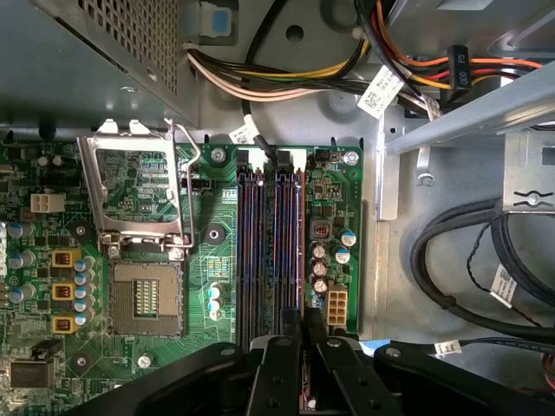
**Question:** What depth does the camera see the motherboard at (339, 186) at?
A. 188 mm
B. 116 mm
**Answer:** A. 188 mm

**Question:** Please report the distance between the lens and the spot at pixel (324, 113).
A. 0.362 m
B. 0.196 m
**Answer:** B. 0.196 m

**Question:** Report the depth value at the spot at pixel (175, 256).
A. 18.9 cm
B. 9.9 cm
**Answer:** A. 18.9 cm

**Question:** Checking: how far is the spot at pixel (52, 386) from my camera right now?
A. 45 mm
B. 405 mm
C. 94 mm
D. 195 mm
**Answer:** D. 195 mm

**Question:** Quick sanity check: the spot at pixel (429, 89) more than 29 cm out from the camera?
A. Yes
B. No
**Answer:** B. No

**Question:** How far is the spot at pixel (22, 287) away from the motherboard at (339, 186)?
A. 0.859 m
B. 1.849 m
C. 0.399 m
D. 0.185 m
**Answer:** D. 0.185 m

